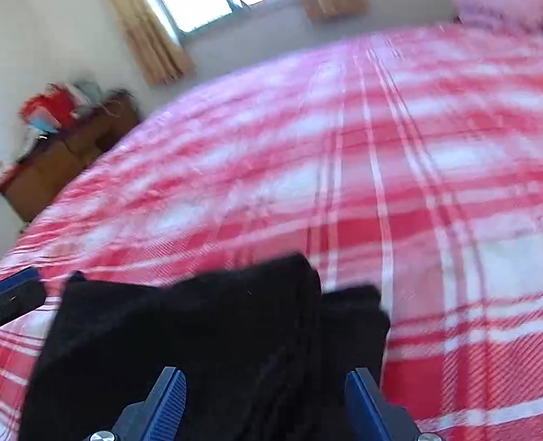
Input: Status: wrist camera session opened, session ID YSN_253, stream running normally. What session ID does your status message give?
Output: The session ID is YSN_253.
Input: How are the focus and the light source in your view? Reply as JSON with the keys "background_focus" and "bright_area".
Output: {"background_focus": "blurry", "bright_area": "window at the top"}
Input: The wooden dresser near 64,161 is how far from the camera? Answer in a sentence.
Output: It's about 183.5 centimetres away.
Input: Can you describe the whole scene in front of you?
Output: I see a red and white plaid cloth spread over what looks like a bed, with dark fabric lying on it close to my gripper. Behind it are a brown piece of furniture with some items on top, a pale wall, and a bright window with a tan curtain.
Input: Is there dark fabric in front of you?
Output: Yes, there is dark fabric in front of me.
